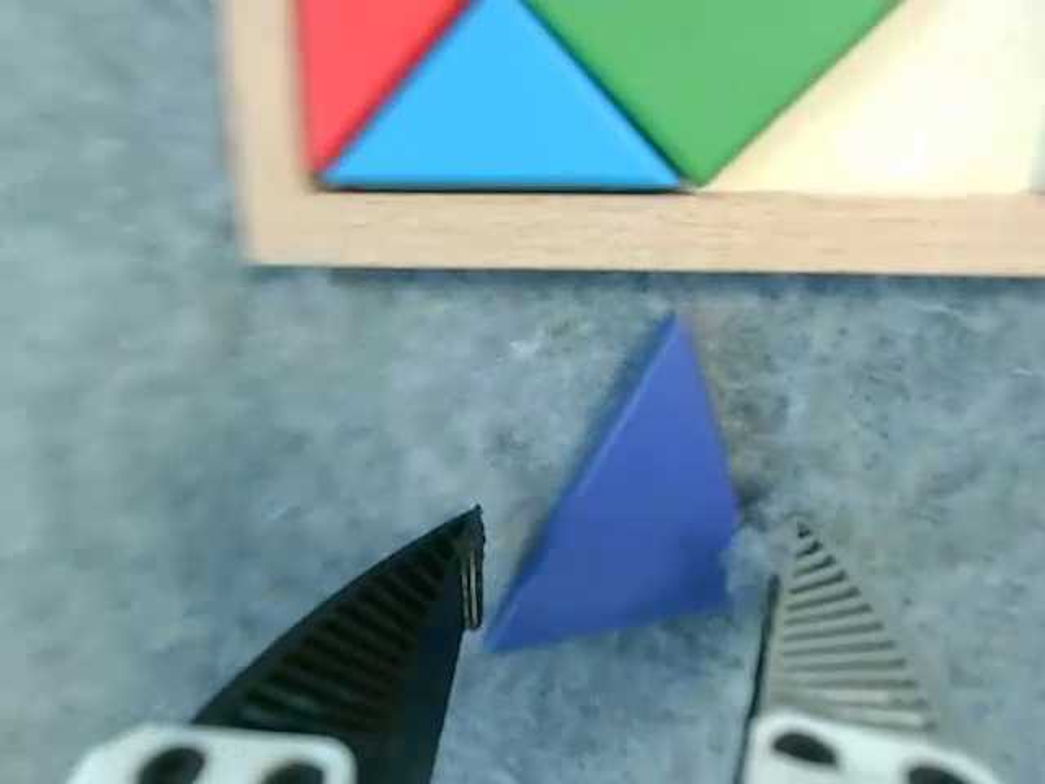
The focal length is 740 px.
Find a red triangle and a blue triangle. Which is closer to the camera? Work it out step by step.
Red triangle: at (356, 44), depth: about 9.8 cm
Blue triangle: at (637, 538), depth: about 12.2 cm
Compare the depths: 9.8 < 12.2
Closer to the camera: red triangle
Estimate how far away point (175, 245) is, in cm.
12.2
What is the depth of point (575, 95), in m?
0.096
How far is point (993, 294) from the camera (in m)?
0.105
